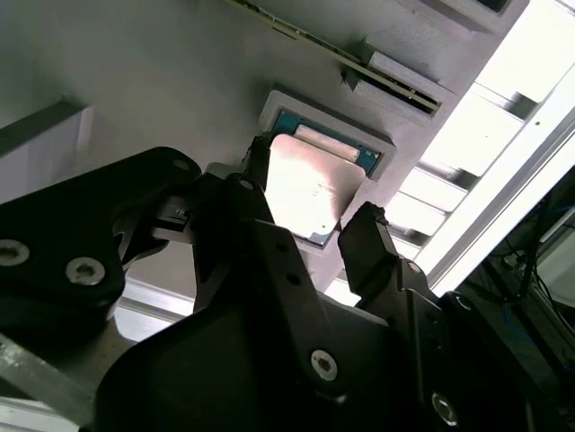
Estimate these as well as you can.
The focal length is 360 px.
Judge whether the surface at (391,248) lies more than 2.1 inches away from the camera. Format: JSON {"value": true}
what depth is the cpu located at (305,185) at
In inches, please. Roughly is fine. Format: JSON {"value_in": 6}
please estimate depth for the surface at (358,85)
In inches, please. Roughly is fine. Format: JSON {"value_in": 5}
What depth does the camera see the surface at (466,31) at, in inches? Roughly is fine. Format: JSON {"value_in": 5}
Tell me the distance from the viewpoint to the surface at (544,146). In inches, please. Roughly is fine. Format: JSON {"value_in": 7}
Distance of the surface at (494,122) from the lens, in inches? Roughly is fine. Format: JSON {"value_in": 6}
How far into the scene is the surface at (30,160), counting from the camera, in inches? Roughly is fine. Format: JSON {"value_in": 5}
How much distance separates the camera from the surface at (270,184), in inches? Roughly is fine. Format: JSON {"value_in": 6}
